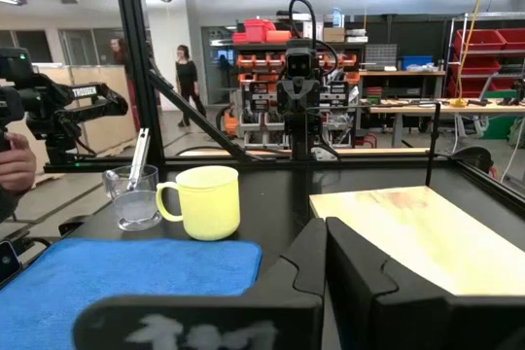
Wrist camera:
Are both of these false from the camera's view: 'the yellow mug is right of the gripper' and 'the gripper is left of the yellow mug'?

Yes

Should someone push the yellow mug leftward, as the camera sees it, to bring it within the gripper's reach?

No

